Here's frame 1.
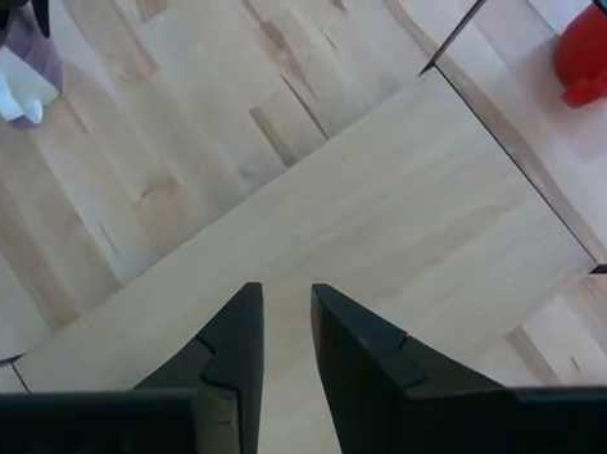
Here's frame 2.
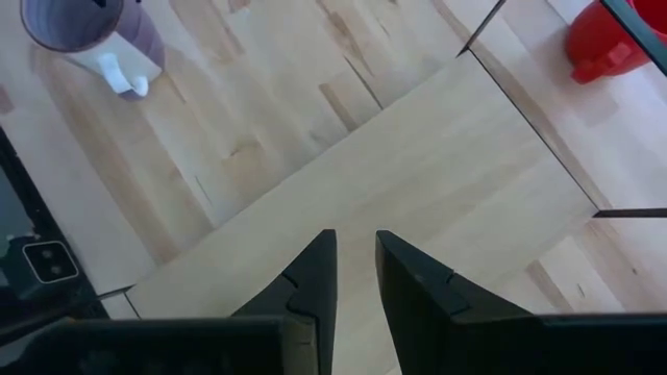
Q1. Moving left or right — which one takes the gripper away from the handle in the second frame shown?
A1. right

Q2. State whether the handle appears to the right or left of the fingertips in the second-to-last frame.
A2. right

